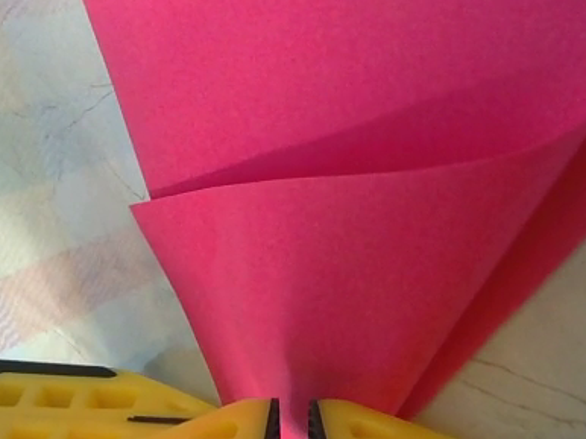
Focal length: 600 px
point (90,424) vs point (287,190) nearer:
Point (287,190)
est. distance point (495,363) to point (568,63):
3.7 centimetres
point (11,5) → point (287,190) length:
10.6 centimetres
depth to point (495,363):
7.2 centimetres
